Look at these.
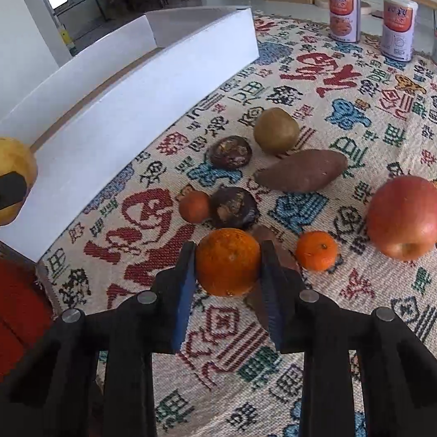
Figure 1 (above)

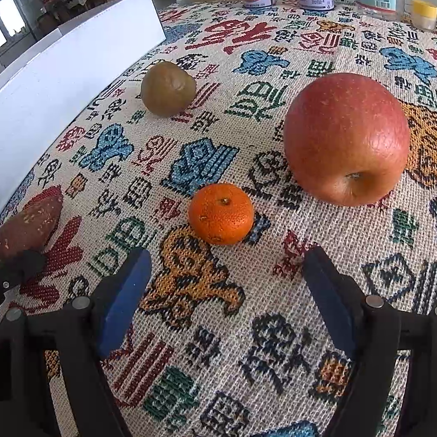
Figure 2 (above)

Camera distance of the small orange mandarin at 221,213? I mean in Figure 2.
12.1 cm.
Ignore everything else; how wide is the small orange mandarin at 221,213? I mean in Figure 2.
3.3 cm.
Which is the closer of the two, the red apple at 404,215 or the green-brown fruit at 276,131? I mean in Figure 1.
The red apple.
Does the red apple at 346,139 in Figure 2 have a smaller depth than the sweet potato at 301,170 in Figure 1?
Yep.
